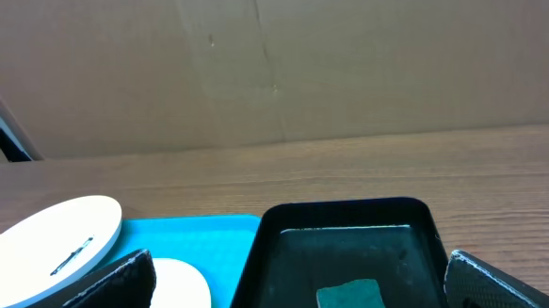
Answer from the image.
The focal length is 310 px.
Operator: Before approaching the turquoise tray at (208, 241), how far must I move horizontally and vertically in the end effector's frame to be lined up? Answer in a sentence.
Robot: Shift 11.7 centimetres to the left and 19.3 centimetres down.
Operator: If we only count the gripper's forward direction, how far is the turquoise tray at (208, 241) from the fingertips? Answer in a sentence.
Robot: The turquoise tray at (208, 241) is 23.8 centimetres ahead.
